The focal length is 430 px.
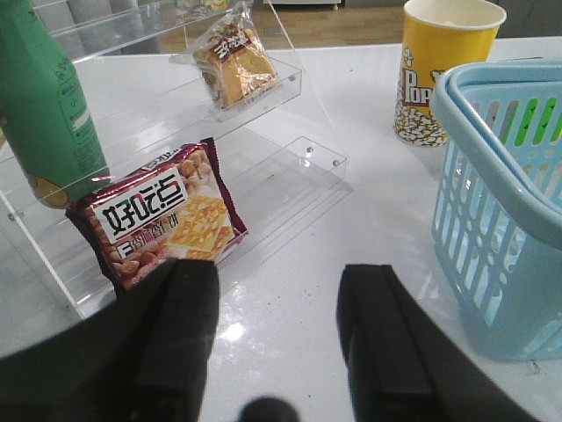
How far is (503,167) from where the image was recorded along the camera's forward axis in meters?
0.285

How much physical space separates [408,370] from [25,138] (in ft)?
1.152

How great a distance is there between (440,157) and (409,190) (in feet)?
0.278

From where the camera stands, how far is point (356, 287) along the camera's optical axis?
0.328 ft

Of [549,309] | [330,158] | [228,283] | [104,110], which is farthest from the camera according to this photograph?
[104,110]

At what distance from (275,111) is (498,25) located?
33.0 cm

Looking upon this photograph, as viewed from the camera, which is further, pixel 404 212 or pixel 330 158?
pixel 330 158

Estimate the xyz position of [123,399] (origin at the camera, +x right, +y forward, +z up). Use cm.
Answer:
(-2.7, 7.3, -3.5)

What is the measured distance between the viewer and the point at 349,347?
3.84 inches

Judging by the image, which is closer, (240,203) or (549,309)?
(549,309)

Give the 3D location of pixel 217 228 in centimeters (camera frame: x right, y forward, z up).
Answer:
(-6.8, 45.3, -3.9)

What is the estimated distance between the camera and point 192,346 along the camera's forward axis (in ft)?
0.262

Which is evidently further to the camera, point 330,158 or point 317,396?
point 330,158

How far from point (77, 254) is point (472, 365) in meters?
0.473

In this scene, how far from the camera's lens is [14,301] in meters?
0.428

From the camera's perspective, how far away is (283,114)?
68.4cm

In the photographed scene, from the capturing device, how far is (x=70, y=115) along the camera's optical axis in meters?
0.346

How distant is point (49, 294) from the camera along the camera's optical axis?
43.4 centimetres

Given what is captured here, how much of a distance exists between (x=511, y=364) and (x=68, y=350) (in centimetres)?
39.4

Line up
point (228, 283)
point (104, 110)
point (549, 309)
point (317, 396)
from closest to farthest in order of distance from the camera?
point (549, 309)
point (317, 396)
point (228, 283)
point (104, 110)

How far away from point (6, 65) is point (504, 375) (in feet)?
1.491

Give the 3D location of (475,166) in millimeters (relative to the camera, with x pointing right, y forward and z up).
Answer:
(137, 307, 18)

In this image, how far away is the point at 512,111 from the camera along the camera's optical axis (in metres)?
0.420
